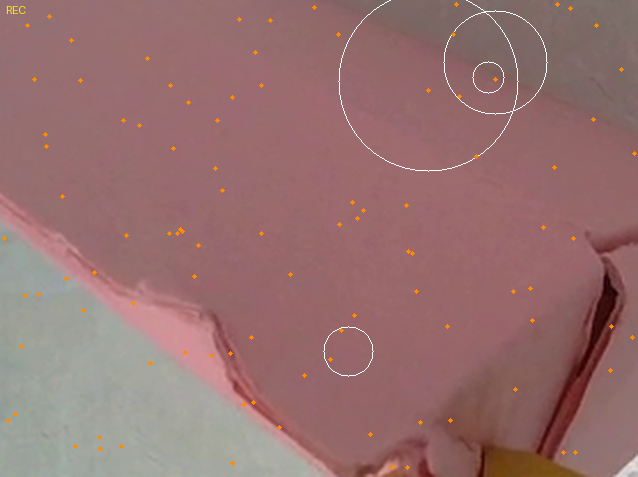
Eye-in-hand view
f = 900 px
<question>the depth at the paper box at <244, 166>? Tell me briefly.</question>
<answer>The depth of the paper box at <244, 166> is 0.105m.</answer>
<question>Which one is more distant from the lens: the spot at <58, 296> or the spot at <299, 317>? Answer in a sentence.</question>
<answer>Comparing the spot at <299, 317> and the spot at <58, 296>, the more distant object is the spot at <58, 296>.</answer>
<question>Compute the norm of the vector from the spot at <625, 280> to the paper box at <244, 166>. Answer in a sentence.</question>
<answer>The estimated distance from the paper box at <244, 166> to the spot at <625, 280> is 0.045m.</answer>
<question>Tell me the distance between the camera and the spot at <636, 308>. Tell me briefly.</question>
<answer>The camera is separated from the spot at <636, 308> by 0.102m.</answer>
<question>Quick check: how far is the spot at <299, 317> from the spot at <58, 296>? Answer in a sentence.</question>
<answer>A string stretched from the spot at <299, 317> to the spot at <58, 296> would measure 0.268m.</answer>
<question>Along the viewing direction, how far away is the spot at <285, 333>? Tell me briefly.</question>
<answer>The spot at <285, 333> sits 0.083m from the camera.</answer>
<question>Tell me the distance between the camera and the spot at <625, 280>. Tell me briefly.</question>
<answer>The spot at <625, 280> is at a depth of 0.098m.</answer>
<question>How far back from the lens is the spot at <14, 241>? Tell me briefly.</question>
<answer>The camera is separated from the spot at <14, 241> by 0.348m.</answer>
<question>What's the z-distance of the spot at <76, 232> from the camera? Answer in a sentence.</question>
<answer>Looking through the camera, the spot at <76, 232> is about 0.093m away.</answer>
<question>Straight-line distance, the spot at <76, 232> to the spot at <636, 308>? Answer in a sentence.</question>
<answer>The spot at <76, 232> and the spot at <636, 308> sit about 0.062m from each other.</answer>
